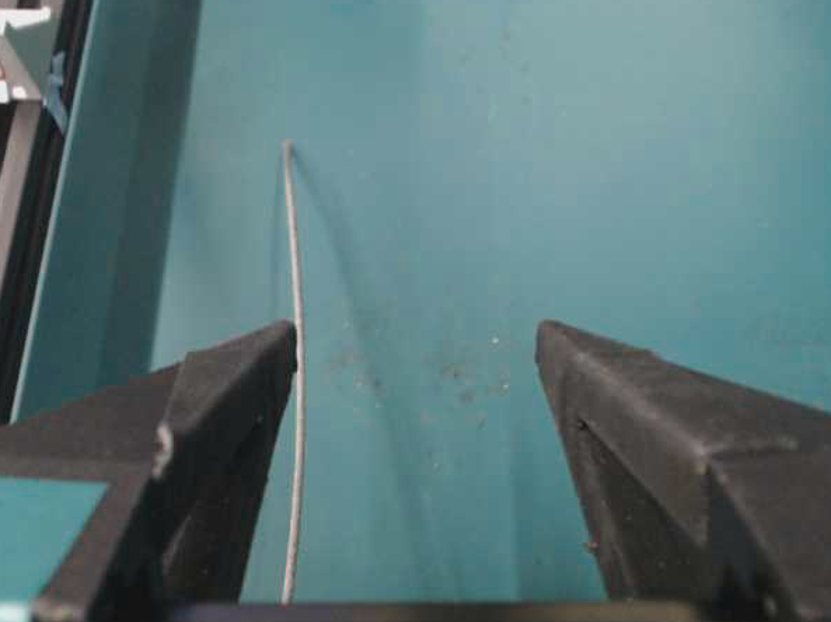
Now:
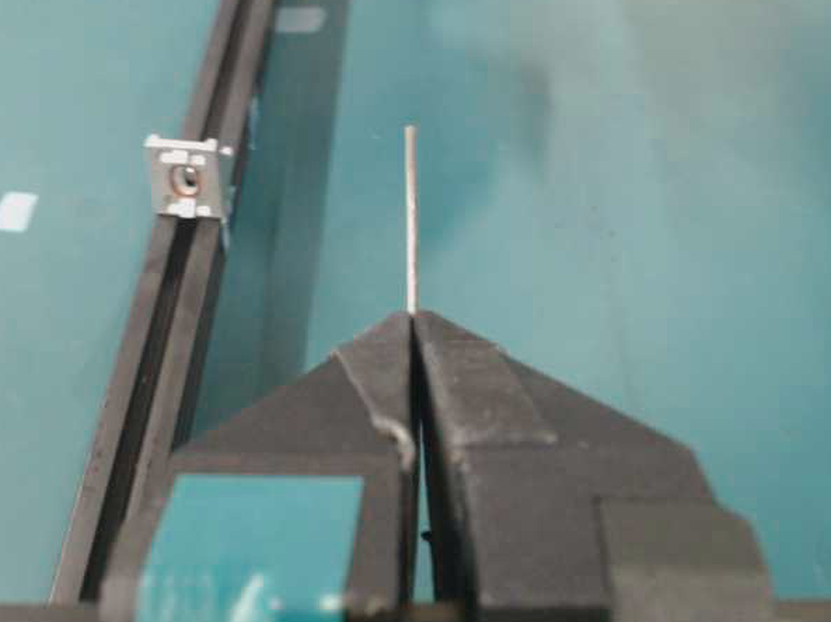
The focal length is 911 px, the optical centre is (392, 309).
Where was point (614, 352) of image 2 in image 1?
[509, 218]
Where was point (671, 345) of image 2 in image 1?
[576, 206]
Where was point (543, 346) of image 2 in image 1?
[429, 215]
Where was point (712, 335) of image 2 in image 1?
[624, 192]
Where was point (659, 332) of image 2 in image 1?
[564, 191]
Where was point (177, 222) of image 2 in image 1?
out of view
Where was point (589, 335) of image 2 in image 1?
[483, 199]
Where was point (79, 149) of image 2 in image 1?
out of view
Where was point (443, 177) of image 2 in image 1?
[334, 3]
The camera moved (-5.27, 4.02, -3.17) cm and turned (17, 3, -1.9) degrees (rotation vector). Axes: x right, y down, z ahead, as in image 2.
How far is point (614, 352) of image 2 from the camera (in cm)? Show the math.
In image 1: (509, 218)
Lens distortion: small
Corrected for the turn = (509, 218) rotated by (-17, -3, 1.9) degrees = (460, 494)
Shift in x = 460 - 614 = -154 px
Pixels from centre = 460 - 392 = 68 px
Depth = (focal length * move right - pixels from centre * move ahead) / shift = (911 * (-5.27) - 68 * (-3.17)) / (-154) = (-4800.97 - (-215.56)) / (-154) = -4585.41 / (-154) = 29.8 cm
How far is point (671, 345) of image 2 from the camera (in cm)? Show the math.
In image 1: (576, 206)
Lens distortion: small
Corrected for the turn = (576, 206) rotated by (-17, -3, 1.9) degrees = (527, 484)
Shift in x = 527 - 671 = -144 px
Pixels from centre = 527 - 392 = 135 px
Depth = (focal length * move right - pixels from centre * move ahead) / shift = (911 * (-5.27) - 135 * (-3.17)) / (-144) = (-4800.97 - (-427.95)) / (-144) = -4373.02 / (-144) = 30.4 cm
